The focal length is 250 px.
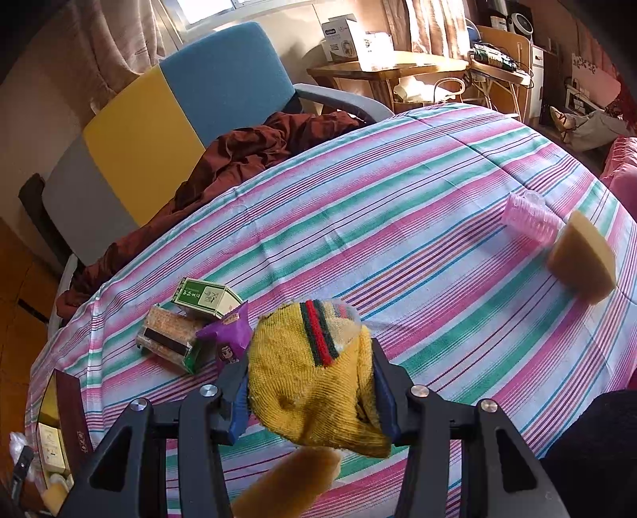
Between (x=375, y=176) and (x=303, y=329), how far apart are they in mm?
248

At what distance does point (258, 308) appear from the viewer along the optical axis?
0.226 meters

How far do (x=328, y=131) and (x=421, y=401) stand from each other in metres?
0.527

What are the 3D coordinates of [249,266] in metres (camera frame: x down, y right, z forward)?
(-0.013, -0.069, 0.258)

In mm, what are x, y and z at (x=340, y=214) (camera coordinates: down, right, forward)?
(-69, 30, 260)

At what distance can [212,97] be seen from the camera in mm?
594

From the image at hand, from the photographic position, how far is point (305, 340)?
0.097 metres

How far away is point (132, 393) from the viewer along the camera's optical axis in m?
0.206

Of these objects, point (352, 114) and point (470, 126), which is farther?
point (352, 114)

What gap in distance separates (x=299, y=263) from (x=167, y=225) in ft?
0.920

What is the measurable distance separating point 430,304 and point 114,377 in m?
0.378

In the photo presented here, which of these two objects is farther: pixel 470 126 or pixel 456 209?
pixel 470 126

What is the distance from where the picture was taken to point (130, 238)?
0.357 metres

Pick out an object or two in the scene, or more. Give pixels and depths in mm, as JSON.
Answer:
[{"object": "yellow sock", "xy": [315, 371], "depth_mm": 90}]

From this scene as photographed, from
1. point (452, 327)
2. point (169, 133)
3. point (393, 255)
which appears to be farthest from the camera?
point (169, 133)

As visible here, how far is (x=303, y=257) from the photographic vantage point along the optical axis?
243 millimetres

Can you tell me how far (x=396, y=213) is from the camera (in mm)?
238

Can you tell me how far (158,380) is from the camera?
0.688 feet
